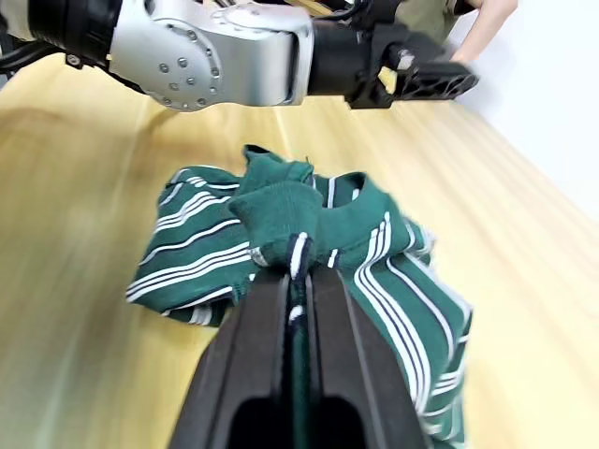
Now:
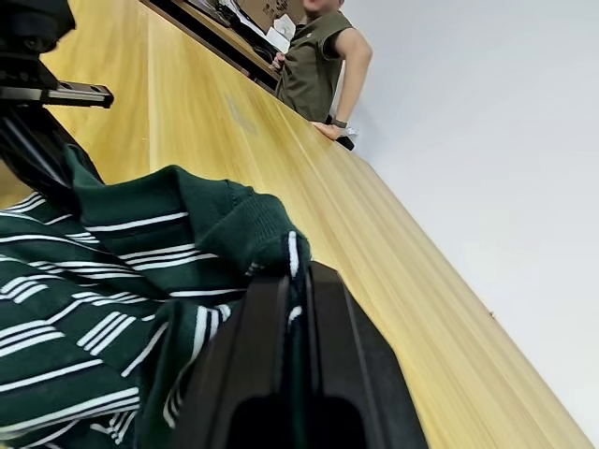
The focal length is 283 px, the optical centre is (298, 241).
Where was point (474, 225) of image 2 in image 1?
out of view
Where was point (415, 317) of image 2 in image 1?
[567, 274]
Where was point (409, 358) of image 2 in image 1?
[568, 315]
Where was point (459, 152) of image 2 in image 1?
out of view
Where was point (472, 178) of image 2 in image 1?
out of view
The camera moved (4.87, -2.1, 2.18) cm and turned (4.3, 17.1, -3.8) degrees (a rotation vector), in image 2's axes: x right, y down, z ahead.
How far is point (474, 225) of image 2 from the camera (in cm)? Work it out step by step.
Same point in image 1: out of view, so can't triangulate
Estimated depth ≈ 73.9 cm
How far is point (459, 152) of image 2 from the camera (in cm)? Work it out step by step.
Same point in image 1: out of view, so can't triangulate
Estimated depth ≈ 81.1 cm
